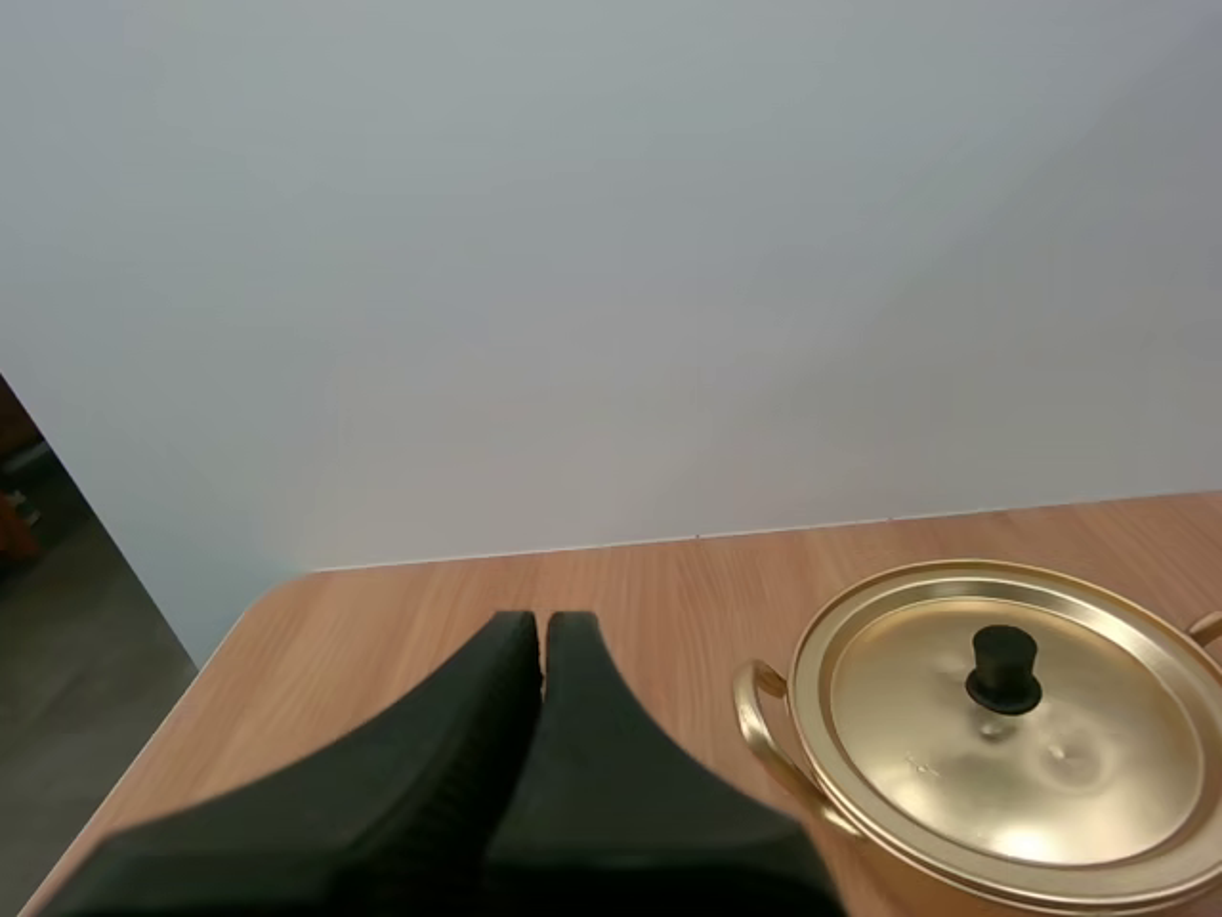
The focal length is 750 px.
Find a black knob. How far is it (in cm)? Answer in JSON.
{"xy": [1003, 686], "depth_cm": 28.7}
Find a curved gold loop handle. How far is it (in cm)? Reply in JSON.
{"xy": [757, 677], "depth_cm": 31.7}
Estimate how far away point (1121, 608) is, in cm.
31.9
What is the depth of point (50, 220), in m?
0.42
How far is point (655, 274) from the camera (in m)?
0.43
